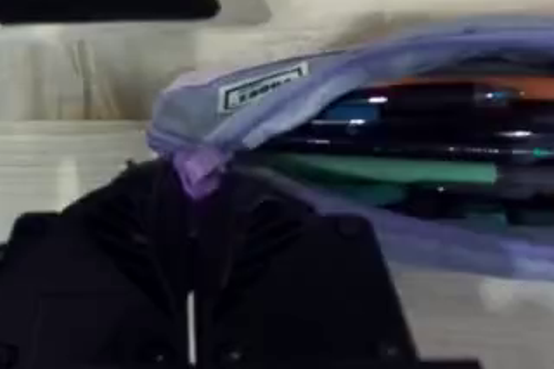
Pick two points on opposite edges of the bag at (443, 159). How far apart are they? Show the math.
Physical size ≈ 8.6 cm
Edges: (435, 268), (454, 23)
Size in pixels = √((454 − 435)² + (268 − 23)²) = 246 px
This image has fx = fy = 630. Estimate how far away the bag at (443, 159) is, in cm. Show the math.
Depth = focal length × physical size ÷ size in pixels = 630 × 8.6 ÷ 246 = 22.0 cm
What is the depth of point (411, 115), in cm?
24.2
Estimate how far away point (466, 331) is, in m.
0.300
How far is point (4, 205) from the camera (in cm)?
37.7
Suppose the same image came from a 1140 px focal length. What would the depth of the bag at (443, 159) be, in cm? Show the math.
Depth = focal length × physical size ÷ size in pixels = 1140 × 8.6 ÷ 246 = 39.9 cm
